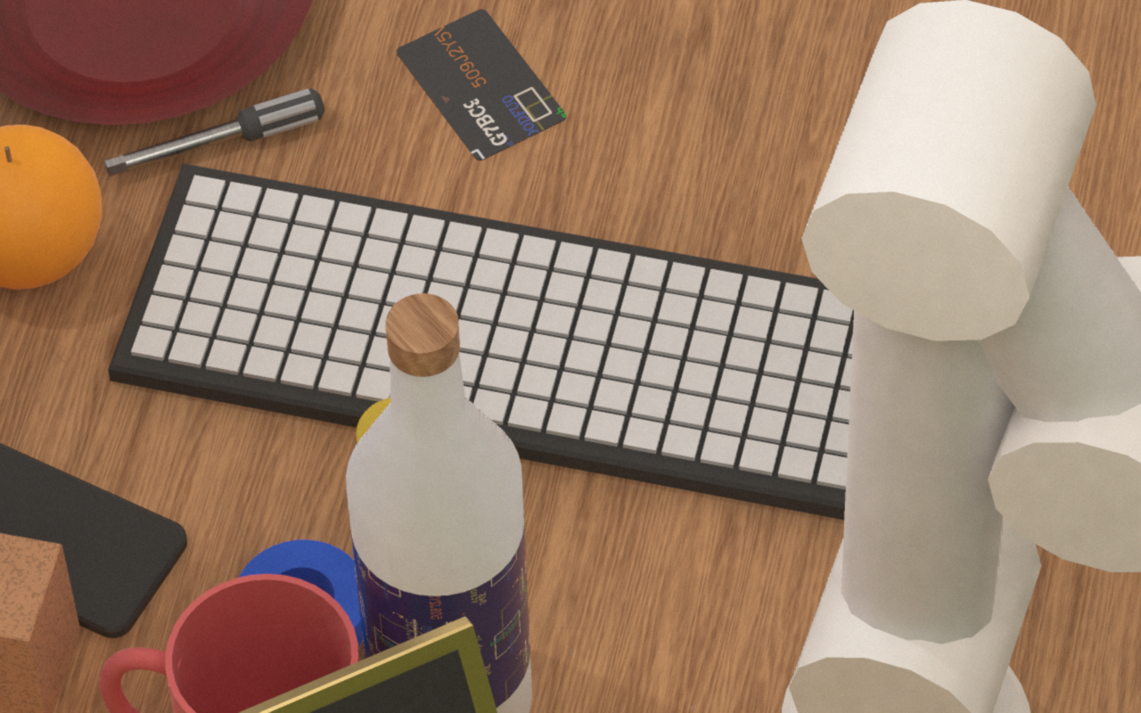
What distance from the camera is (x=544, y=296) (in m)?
2.09

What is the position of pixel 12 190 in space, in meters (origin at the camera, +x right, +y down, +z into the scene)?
(-0.271, -0.081, 2.058)

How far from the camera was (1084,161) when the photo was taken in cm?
214.9

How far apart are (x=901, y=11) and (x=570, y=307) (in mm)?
264

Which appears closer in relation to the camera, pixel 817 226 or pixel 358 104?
pixel 817 226

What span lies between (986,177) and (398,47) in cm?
70.7

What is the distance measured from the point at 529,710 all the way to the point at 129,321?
293mm

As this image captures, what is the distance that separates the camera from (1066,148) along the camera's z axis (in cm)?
157.5

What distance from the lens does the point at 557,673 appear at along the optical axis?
198.2 cm

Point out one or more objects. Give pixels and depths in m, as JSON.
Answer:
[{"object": "bottle", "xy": [439, 508], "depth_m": 1.791}, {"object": "keyboard", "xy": [530, 333], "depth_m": 2.076}]

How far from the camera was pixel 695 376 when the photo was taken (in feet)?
6.75

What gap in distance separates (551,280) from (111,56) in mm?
276

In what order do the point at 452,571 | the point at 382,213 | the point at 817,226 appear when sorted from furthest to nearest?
the point at 382,213 → the point at 452,571 → the point at 817,226

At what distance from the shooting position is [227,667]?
193.0cm

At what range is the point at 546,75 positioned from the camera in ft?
7.17

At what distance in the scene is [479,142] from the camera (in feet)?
7.09

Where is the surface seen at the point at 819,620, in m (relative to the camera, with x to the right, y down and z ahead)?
(0.108, 0.115, 1.835)

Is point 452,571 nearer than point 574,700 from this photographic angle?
Yes
